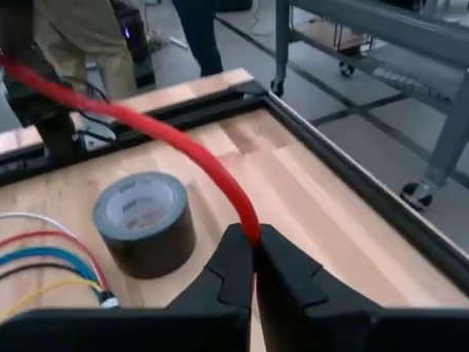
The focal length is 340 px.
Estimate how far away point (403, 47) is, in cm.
120.2
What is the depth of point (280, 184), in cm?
48.0
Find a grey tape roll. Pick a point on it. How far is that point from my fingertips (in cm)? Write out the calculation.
Where the fingertips would meet: at (252, 241), depth ≈ 10.9 cm
Grey tape roll: at (141, 214), depth ≈ 40.6 cm
Ahead = object depth − fingertip depth = 40.6 − 10.9 = 29.7 cm
Right of the fingertips ≈ -10.5 cm
Down from the fingertips ≈ 1.8 cm
Distance = √(ahead² + right² + down²) = √(29.7² + (-10.5)² + 1.8²) = 31.6 cm
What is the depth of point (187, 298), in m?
0.061
